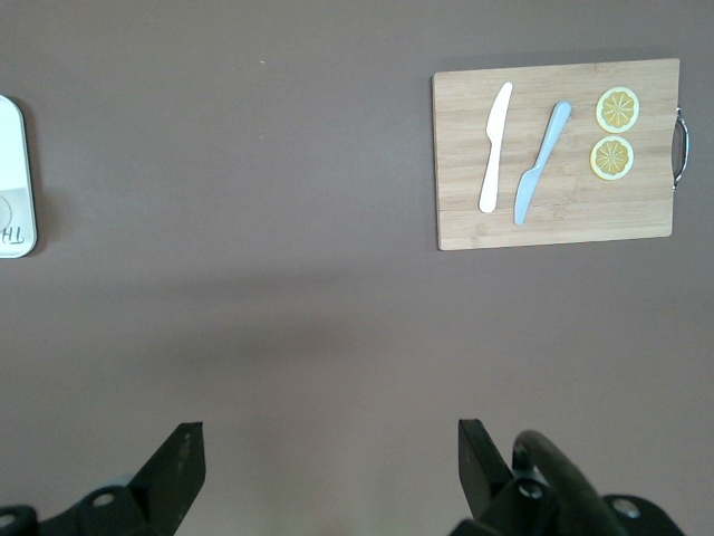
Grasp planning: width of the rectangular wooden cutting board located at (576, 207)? 0.33 metres.
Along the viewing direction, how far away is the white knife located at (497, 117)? 0.58 metres.
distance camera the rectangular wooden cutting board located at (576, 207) 0.60 metres.
